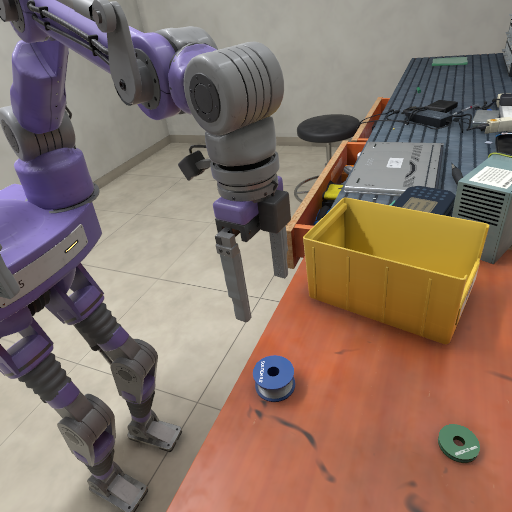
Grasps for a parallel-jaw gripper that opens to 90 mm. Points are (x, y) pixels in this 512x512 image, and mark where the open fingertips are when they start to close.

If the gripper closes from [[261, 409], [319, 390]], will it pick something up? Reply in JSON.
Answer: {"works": false, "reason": "slips"}

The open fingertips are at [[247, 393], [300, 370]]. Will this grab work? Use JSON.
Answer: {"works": true}

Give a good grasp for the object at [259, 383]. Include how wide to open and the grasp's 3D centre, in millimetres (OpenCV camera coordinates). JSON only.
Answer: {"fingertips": [[247, 385], [302, 377]], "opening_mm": 77, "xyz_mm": [26, 173, 548]}

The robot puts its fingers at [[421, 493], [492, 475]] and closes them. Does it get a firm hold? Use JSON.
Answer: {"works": false, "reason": "misses"}

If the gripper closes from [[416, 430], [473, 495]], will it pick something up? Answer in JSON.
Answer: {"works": false, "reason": "slips"}

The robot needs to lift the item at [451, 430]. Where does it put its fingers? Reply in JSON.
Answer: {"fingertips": [[424, 449], [491, 438]]}

